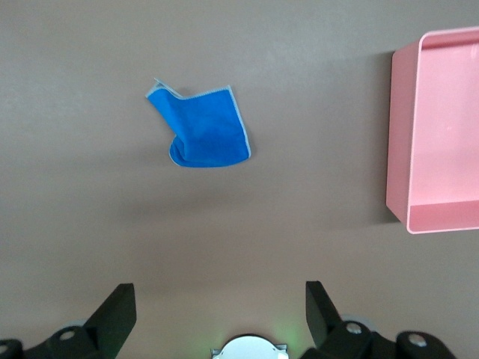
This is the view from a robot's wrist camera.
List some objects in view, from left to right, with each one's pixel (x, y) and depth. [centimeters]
- blue cloth: [209, 129]; 53.5 cm
- pink plastic bin: [432, 180]; 57.4 cm

